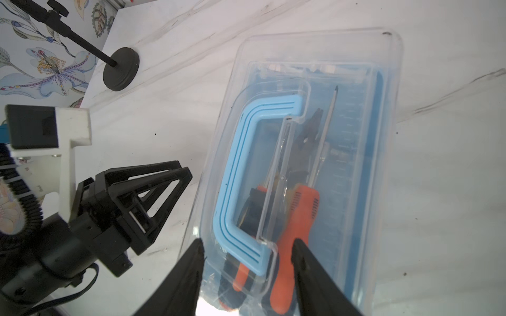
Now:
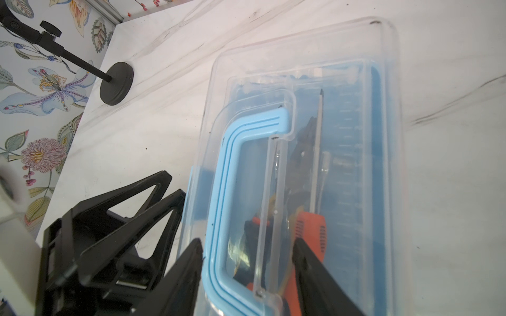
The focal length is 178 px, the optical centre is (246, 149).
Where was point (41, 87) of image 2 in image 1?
[39, 69]
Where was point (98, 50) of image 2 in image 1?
[98, 35]
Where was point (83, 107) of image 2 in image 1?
[82, 92]
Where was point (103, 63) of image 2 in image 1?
[105, 48]
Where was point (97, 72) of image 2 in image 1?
[102, 56]
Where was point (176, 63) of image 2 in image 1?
[185, 51]
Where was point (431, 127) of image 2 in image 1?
[429, 116]
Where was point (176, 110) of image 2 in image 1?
[186, 97]
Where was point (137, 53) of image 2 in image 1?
[143, 39]
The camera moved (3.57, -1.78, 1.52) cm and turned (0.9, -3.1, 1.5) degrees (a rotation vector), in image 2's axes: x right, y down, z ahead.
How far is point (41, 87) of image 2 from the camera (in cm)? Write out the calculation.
In image 1: (39, 69)
Lens distortion: small
Without the rotation = (39, 69) rotated by (-0.9, 3.1, -1.5) degrees = (60, 82)
Disparity in x = 60 - 41 = 19 px
Pixels from centre = 60 - 246 = -186 px
Depth = (focal length * move right - pixels from centre * move ahead) / disparity = (178 * 3.57 - (-186) * 1.52) / 19 = (635.46 - (-282.72)) / 19 = 918.18 / 19 = 48.3 cm
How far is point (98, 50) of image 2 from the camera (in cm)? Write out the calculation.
In image 1: (98, 35)
Lens distortion: small, but non-square pixels can throw off triangulation
Depth by eye ~ 57.9 cm
